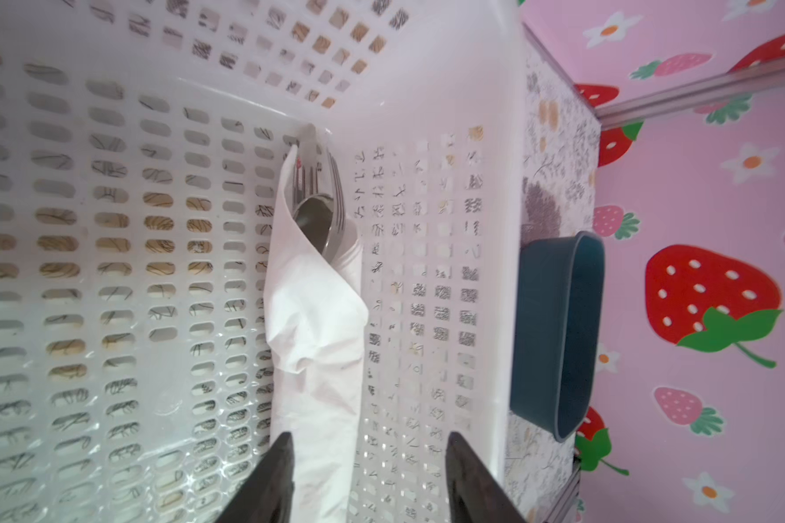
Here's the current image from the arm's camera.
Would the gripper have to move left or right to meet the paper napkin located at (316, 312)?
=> left
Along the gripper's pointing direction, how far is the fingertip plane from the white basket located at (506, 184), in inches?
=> roughly 2.8 inches
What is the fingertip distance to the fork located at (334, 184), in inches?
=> roughly 5.6 inches
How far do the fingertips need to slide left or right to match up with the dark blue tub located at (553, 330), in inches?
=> right: 8.2 inches
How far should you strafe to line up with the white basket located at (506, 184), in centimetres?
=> right: 6.1 centimetres
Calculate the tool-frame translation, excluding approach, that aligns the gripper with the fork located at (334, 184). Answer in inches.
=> left: 0.8 inches, up: 2.1 inches
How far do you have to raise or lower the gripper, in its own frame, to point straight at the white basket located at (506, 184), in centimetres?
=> up: 6.4 centimetres
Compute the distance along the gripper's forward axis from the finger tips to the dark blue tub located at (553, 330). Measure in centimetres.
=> roughly 21.2 centimetres
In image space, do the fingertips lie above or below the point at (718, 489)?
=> above
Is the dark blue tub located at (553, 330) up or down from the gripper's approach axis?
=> down
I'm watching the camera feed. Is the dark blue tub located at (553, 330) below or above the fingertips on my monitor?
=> above
